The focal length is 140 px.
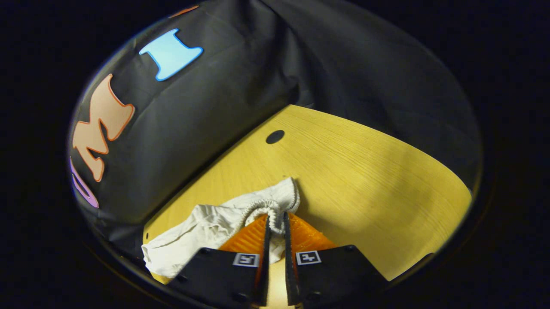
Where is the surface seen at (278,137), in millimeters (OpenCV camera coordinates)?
(7, -58, 347)

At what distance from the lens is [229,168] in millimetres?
352

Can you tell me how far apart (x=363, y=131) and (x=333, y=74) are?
384 millimetres

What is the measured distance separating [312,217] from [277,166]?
0.137m

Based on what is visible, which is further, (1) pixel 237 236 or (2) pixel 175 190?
(2) pixel 175 190

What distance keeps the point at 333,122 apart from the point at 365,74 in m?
0.308

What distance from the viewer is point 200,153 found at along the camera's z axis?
410mm

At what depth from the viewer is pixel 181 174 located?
40.1 centimetres

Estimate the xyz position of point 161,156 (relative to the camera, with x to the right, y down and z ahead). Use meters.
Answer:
(-0.377, -0.008, 0.346)

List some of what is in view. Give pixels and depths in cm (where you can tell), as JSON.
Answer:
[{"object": "crumpled trousers", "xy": [202, 231]}, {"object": "tabletop", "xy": [365, 171], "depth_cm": 17.6}, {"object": "gathered elastic waistband", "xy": [268, 206]}]

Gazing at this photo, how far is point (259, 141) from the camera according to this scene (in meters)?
0.375

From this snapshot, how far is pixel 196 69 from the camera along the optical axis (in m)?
0.285

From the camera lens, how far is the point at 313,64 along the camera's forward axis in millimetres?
438

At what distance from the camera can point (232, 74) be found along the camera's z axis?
0.345 metres

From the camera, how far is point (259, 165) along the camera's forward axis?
0.996 feet

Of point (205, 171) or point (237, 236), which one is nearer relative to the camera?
point (237, 236)

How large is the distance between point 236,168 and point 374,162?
0.298 meters

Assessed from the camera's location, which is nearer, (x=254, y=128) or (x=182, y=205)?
(x=182, y=205)
